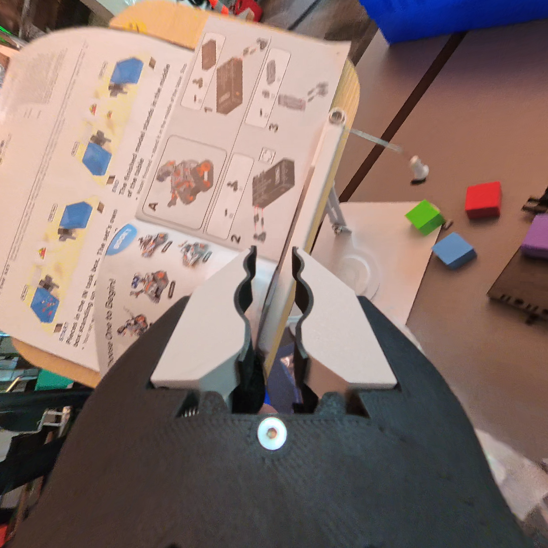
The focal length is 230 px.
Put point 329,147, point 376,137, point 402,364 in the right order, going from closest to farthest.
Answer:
1. point 402,364
2. point 329,147
3. point 376,137

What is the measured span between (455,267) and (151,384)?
285mm

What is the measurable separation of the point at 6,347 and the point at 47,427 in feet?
12.32

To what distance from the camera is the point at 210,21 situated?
19.6cm

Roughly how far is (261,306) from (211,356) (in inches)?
3.09

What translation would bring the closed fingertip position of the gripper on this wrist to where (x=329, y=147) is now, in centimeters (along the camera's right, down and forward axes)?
(4.1, -7.8, 1.8)

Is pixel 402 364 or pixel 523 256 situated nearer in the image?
pixel 402 364

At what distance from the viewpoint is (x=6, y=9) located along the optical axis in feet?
14.45

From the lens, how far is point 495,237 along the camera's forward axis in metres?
0.23

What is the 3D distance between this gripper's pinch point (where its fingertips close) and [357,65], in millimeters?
482

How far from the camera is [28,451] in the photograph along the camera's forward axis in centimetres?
164.3

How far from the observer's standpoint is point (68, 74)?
0.21m

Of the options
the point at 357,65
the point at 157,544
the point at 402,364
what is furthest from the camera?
the point at 357,65

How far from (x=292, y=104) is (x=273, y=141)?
34 millimetres

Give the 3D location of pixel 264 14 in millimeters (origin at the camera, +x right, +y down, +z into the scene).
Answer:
(-115, -3232, 2862)

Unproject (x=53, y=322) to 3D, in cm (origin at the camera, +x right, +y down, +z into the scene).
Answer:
(-18.4, 4.1, 19.2)

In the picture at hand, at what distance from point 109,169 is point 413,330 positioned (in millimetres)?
337

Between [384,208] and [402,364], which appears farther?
[384,208]

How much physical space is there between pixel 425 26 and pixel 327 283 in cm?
44.8

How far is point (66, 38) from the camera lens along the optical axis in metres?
0.21

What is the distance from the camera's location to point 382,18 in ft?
1.12

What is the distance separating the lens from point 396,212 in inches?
11.79

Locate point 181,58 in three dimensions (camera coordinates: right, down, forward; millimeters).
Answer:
(-78, -183, 195)

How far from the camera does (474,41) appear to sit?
0.937 feet

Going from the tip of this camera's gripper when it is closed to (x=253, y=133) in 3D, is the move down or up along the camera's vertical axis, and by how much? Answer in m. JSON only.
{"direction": "up", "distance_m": 0.098}

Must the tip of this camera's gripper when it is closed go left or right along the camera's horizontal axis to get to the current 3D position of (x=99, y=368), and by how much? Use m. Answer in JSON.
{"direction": "left", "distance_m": 0.139}
